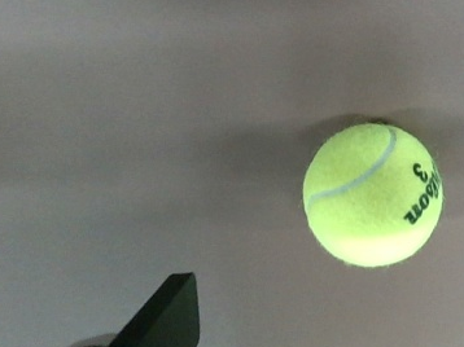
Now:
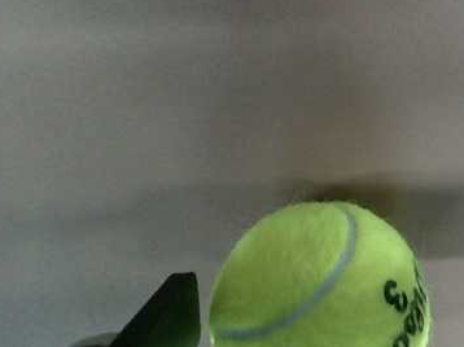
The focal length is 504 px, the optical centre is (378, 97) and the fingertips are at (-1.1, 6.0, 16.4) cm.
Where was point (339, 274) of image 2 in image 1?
[386, 157]
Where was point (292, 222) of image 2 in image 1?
[355, 131]
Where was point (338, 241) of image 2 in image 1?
[384, 141]
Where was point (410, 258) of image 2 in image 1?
[429, 155]
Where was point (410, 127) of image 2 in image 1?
[430, 77]
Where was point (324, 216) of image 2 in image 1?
[375, 128]
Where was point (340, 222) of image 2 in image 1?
[384, 131]
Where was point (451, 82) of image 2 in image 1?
out of view
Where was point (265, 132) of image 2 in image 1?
[331, 82]
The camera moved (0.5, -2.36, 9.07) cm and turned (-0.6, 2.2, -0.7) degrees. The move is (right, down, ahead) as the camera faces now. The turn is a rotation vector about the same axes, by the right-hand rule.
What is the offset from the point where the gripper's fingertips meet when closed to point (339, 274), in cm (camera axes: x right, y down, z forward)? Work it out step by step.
Same point in image 1: (386, 157)
Lens distortion: small
Without the rotation = (386, 157) rotated by (0.6, -2.2, 0.7) degrees = (366, 152)
Shift in y = 152 − 274 = -122 px
Pixels from centre = 152 − 97 = 55 px
Depth = (focal length × move down − pixels from centre × move ahead) / shift = (504 × (-2.36) − 55 × 9.07) / (-122) = (-1189.44 − 498.85) / (-122) = -1688.29 / (-122) = 13.8 cm
Right of the camera = (x − centre x) × depth / focal length = (339 − 378) × 13.8 / 504 = -1.1 cm
Down from the camera = (y − centre y) × depth / focal length = (274 − 97) × 13.8 / 504 = 4.8 cm
From the fingertips = (right, down, depth) − fingertips = (-1.1, 4.8, 13.8) − (-1.1, 6.0, 16.4) = (0.0, -1.2, -2.6) cm
Would closing now pinch that exact spot? maybe
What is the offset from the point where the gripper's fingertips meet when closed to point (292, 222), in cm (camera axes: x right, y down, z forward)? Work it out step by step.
Same point in image 1: (355, 131)
Lens distortion: small
Without the rotation = (355, 131) rotated by (0.6, -2.2, 0.7) degrees = (335, 125)
Shift in y = 125 − 222 = -97 px
Pixels from centre = 125 − 97 = 28 px
Depth = (focal length × move down − pixels from centre × move ahead) / shift = (504 × (-2.36) − 28 × 9.07) / (-97) = (-1189.44 − 253.96) / (-97) = -1443.4 / (-97) = 14.9 cm
Right of the camera = (x − centre x) × depth / focal length = (292 − 378) × 14.9 / 504 = -2.5 cm
Down from the camera = (y − centre y) × depth / focal length = (222 − 97) × 14.9 / 504 = 3.7 cm
From the fingertips = (right, down, depth) − fingertips = (-2.5, 3.7, 14.9) − (-1.1, 6.0, 16.4) = (-1.4, -2.3, -1.5) cm
Would closing now pinch that exact spot? no
